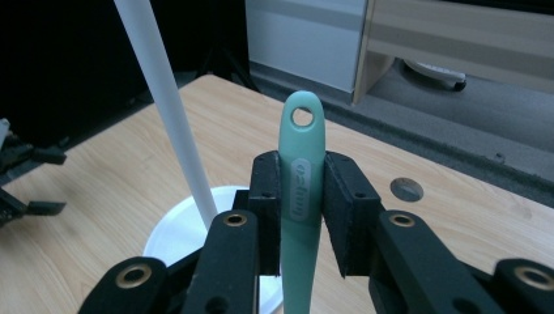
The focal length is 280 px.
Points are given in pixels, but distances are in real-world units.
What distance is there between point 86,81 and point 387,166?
145.6 centimetres

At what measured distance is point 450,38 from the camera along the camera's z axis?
1176mm

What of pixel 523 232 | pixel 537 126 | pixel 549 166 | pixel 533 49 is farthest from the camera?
pixel 537 126

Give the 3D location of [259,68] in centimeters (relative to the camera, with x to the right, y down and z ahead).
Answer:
(-10.8, -58.9, 187.8)

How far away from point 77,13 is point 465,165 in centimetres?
181.7

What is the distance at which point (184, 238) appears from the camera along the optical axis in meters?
0.381

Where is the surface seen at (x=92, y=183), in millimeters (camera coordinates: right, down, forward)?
(-310, 44, 475)

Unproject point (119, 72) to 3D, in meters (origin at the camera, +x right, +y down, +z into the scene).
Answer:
(-0.814, -0.443, 1.469)

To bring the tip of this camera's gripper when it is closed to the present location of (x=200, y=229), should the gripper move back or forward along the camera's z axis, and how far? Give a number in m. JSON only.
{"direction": "forward", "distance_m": 0.277}

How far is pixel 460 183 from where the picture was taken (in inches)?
17.38

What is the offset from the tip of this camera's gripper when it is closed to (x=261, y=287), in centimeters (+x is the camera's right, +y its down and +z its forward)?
(-2.5, 14.4, 22.0)

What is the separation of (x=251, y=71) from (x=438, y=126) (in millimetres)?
1188

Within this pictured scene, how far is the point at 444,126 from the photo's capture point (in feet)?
4.777

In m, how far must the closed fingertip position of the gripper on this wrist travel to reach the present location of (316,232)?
0.025

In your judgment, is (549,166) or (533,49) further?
(549,166)

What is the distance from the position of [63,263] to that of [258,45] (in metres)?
1.672

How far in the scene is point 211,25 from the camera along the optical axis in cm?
148.5

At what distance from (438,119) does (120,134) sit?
59.35 inches

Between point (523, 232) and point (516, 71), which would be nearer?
point (523, 232)

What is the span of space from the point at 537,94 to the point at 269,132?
1.884 m

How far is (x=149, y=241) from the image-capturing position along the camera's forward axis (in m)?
0.380

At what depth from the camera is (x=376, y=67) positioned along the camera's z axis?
167.3 cm

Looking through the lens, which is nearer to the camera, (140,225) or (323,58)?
(140,225)

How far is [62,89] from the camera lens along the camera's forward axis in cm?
127.6

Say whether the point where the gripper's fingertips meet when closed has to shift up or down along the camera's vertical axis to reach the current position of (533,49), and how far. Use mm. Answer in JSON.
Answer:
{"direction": "up", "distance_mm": 407}

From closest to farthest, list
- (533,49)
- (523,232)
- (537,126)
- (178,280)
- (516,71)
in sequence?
(178,280), (523,232), (533,49), (516,71), (537,126)

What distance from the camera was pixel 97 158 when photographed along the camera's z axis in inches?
20.39
